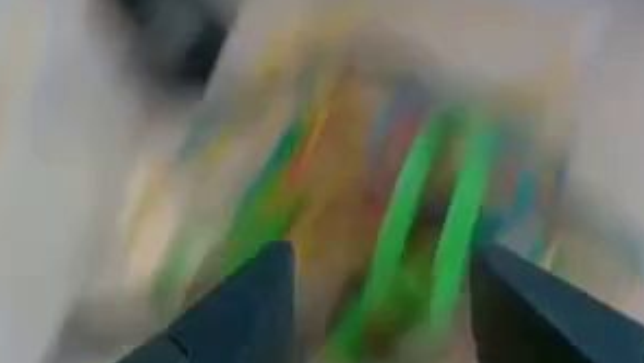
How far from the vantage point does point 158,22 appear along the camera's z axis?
0.203 metres

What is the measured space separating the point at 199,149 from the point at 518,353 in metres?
0.147

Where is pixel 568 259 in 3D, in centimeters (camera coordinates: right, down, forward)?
(7.4, 2.3, 21.6)

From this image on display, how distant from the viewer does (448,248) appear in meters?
0.194

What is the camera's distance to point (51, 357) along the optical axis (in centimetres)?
18.3

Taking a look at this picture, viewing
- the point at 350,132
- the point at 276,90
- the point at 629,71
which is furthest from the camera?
the point at 629,71

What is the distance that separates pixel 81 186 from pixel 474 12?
15.0 centimetres

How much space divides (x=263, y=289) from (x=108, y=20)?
0.581ft

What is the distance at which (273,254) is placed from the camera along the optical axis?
0.099 metres

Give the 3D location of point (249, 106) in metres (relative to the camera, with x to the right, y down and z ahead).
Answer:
(-0.023, -0.024, 0.226)

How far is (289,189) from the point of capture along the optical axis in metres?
0.198

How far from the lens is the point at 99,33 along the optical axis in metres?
0.233

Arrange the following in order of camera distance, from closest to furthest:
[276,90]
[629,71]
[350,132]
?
[350,132], [276,90], [629,71]

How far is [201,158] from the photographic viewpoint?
0.708 feet

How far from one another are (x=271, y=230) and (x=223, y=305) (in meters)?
0.111

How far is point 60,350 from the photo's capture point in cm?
18.4

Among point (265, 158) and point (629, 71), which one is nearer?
point (265, 158)

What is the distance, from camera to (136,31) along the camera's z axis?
0.211 m

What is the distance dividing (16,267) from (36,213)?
1.7cm

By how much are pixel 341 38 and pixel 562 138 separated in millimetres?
81

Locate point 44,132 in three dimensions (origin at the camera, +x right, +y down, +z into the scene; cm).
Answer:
(-8.5, -1.5, 21.3)

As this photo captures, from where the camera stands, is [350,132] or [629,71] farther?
[629,71]
